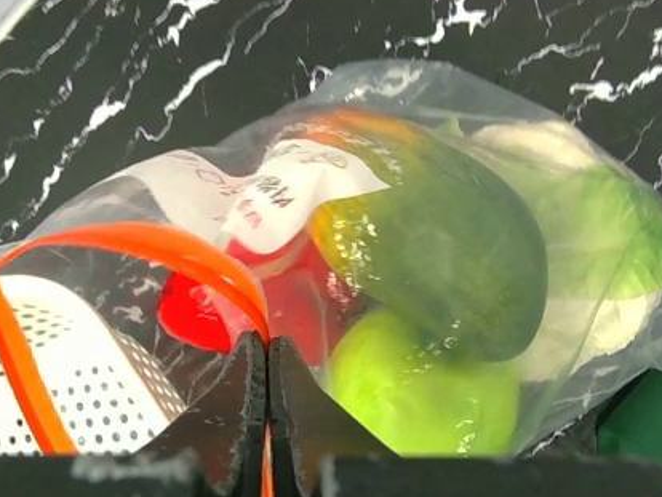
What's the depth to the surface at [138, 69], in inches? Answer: Around 16.1 inches.
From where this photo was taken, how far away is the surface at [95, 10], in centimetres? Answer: Around 42.5 centimetres.
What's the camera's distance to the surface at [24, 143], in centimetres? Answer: Around 42.0 centimetres.
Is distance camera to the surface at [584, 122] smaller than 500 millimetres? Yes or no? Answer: Yes.
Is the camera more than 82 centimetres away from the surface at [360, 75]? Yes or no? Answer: No.
